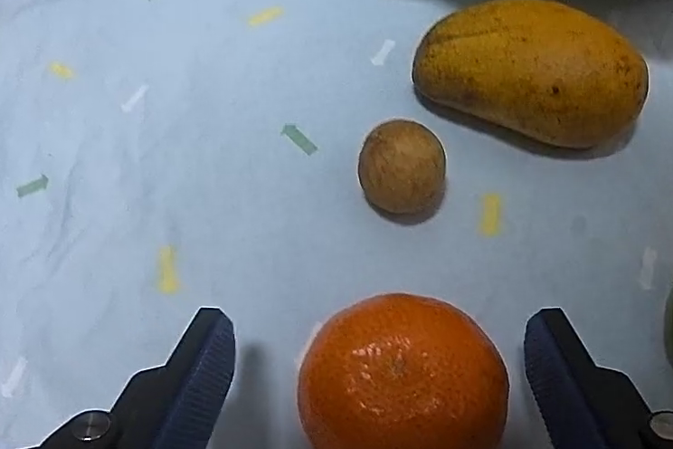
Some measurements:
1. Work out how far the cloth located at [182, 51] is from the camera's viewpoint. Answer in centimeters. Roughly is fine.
21 cm
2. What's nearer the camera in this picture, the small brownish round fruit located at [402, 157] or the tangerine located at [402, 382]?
the tangerine
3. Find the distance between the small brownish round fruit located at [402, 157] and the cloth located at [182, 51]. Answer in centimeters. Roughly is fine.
11 cm
